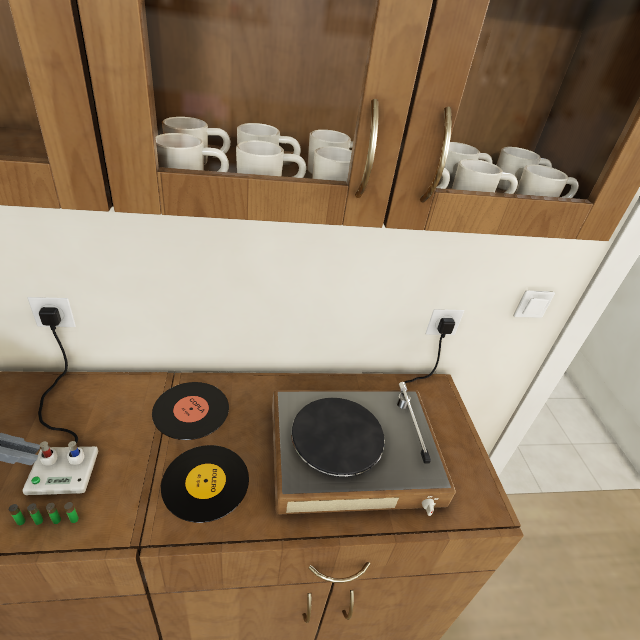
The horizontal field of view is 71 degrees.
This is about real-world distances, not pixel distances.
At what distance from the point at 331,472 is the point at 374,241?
495 millimetres

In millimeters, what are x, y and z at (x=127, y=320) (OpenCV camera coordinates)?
(-451, 1, 1047)

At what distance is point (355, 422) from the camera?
987mm

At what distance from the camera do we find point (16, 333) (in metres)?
1.036

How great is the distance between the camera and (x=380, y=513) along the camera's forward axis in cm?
90.6

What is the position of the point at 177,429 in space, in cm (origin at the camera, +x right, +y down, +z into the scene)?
(-32.0, 24.6, 100.4)

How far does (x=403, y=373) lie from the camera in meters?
1.264

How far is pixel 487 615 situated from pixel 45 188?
1829mm

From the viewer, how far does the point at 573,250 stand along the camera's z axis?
1061 mm

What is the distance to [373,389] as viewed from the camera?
1.177m

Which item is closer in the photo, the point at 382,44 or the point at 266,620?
the point at 382,44

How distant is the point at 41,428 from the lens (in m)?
0.968

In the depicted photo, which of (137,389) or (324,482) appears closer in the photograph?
(324,482)

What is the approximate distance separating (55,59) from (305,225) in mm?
534

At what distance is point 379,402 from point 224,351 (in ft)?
1.342

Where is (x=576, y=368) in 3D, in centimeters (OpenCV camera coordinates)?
(147.9, 28.0, 257.7)

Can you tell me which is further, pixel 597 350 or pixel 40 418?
pixel 597 350

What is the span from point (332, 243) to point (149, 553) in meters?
0.695

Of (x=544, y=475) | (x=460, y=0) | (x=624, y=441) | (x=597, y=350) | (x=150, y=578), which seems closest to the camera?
(x=460, y=0)

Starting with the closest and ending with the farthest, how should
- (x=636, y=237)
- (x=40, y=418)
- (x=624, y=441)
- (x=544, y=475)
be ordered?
1. (x=40, y=418)
2. (x=636, y=237)
3. (x=544, y=475)
4. (x=624, y=441)

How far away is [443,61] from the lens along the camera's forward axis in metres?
0.525

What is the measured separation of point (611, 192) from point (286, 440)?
0.726 metres

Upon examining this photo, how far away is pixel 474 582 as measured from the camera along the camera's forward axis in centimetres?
103.4
